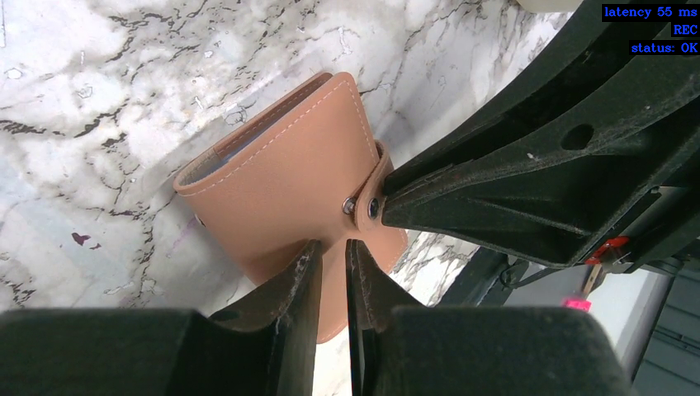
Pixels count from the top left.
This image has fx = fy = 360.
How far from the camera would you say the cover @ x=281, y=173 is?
The image puts the cover @ x=281, y=173 at a depth of 12.6 cm.
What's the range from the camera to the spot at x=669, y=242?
The distance from the camera to the spot at x=669, y=242 is 12.1 cm.
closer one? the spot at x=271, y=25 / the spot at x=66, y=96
Measured from the camera, the closer of the spot at x=271, y=25 and the spot at x=66, y=96 is the spot at x=66, y=96.
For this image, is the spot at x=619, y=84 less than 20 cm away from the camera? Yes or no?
yes
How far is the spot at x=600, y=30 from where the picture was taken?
Looking through the camera, the spot at x=600, y=30 is about 11.1 cm away.
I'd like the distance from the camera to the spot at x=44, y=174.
Along the camera's viewing axis, the spot at x=44, y=174 is 9.6 cm out.
